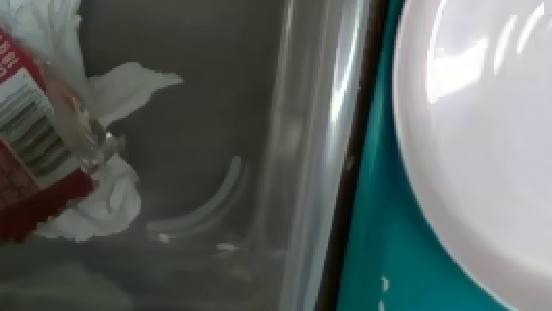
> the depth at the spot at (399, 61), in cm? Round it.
22 cm
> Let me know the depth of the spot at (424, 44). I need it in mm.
230 mm
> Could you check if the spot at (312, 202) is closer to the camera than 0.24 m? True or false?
True
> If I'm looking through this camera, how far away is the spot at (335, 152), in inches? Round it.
5 in
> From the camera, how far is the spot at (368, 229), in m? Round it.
0.24 m
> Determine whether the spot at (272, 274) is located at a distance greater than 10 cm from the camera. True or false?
True
